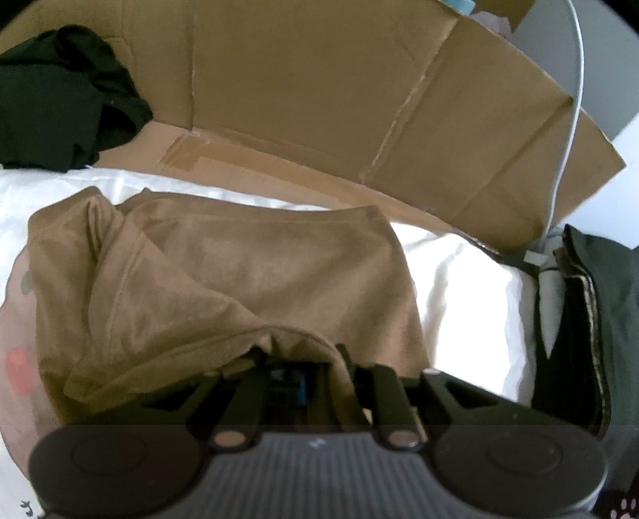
- line length pixel x=253, y=183 to the brown garment seen at x=247, y=279: 130 millimetres
- depth of the brown garment seen at x=247, y=279: 199 millimetres
- the flattened cardboard box seen at x=319, y=100 depth: 237 millimetres
- pixel x=269, y=293 z-depth: 200 millimetres
- depth reading for pixel x=410, y=36: 162 millimetres
- pixel x=386, y=389 distance from lens: 83 millimetres
